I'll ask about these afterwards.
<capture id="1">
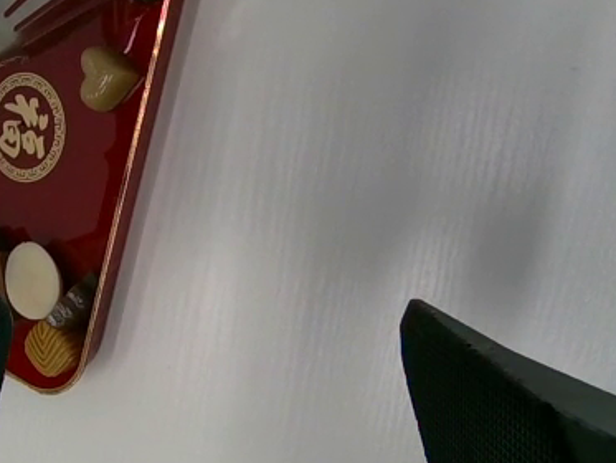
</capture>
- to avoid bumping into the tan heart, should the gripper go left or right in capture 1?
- right
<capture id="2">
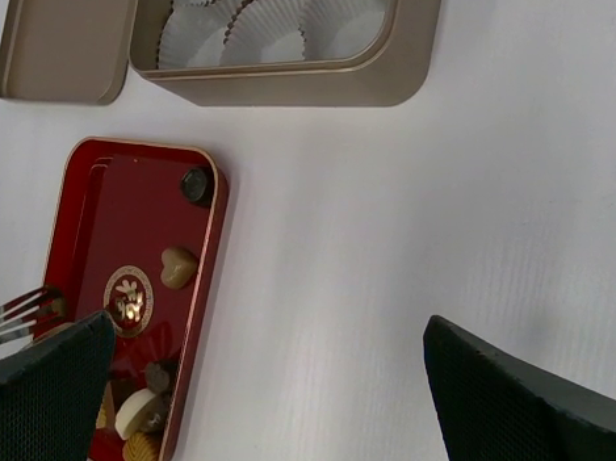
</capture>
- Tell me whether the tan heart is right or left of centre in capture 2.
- left
